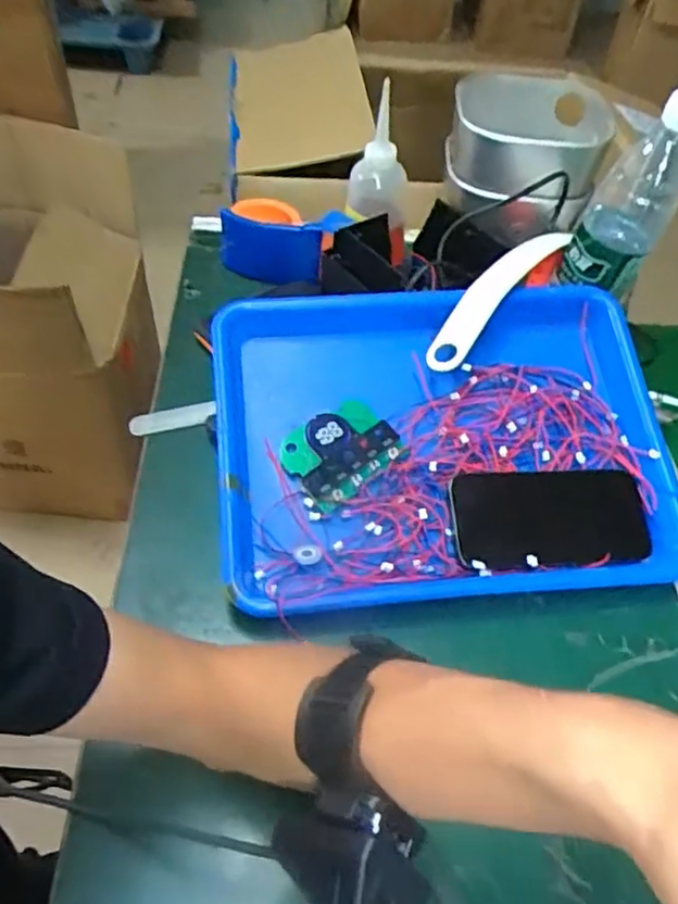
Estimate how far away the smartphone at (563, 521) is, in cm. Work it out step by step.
Edge pixels: (453, 524), (646, 517)
Real size across the line of sight ≈ 14.2 cm
Size in the image = √((646 − 453)² + (524 − 517)²) = 193 px
Focal length ≈ 690 px
Distance = focal length × real size ÷ size in the image = 690 × 14.2 ÷ 193 = 50.8 cm
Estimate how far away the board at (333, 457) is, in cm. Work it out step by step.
Edge pixels: (301, 491), (386, 421)
Real size across the line of sight ≈ 8.3 cm
Size in the image = √((386 − 301)² + (491 − 421)²) = 110 px
Distance = focal length × real size ÷ size in the image = 690 × 8.3 ÷ 110 = 52.1 cm
